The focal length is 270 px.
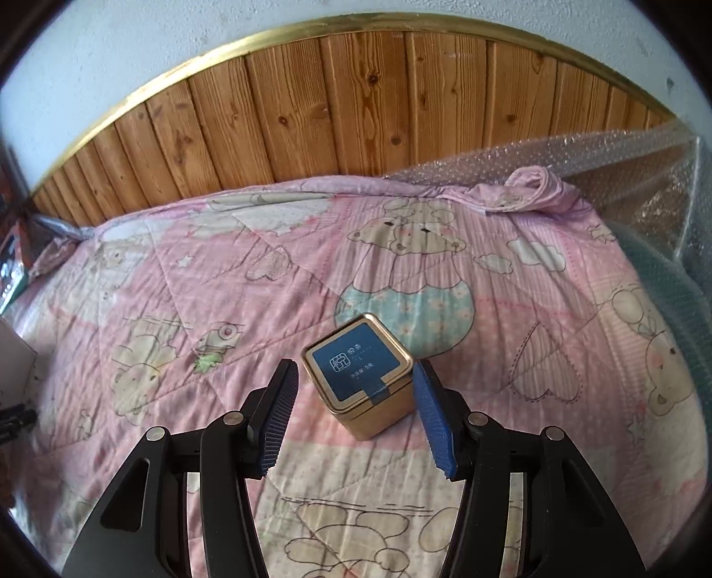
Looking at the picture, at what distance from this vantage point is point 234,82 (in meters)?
0.239

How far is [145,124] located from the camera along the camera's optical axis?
0.270 m

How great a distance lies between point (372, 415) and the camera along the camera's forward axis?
0.133 meters

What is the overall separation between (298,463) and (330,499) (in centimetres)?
3.0

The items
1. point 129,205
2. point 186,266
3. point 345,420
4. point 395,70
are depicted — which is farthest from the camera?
point 129,205

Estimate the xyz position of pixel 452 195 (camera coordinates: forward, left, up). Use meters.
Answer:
(0.305, -0.123, 0.121)

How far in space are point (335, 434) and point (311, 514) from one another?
0.055 m

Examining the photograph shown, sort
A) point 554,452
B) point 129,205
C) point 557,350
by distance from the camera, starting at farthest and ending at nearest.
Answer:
point 129,205 > point 557,350 > point 554,452

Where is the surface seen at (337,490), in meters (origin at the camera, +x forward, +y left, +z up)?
(0.131, 0.009, -0.114)

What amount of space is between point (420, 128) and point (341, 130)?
0.309 feet

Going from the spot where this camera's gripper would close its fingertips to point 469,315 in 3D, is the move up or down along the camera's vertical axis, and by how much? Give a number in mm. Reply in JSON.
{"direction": "up", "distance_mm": 20}

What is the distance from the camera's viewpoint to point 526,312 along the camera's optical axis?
0.194 m

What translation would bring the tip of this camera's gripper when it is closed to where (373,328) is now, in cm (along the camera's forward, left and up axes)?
(1.7, -1.0, 1.8)

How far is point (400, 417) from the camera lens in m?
0.153

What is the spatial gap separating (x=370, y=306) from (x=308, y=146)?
0.748ft

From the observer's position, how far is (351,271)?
24.6cm

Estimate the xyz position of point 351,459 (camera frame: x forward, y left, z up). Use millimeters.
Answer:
(143, 1, -99)

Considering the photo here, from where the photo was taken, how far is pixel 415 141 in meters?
0.287

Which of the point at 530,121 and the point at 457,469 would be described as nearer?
the point at 457,469

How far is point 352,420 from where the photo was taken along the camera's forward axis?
128mm

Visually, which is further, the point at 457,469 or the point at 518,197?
the point at 518,197

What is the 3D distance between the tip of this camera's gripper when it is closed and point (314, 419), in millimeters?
60

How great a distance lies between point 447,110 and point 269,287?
0.276 m

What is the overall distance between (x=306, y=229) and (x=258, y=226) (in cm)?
6.7

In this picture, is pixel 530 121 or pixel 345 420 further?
pixel 530 121

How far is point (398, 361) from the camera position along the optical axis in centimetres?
13.1

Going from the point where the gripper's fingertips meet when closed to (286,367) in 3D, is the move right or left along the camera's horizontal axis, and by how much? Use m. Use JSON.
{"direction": "left", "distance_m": 0.028}
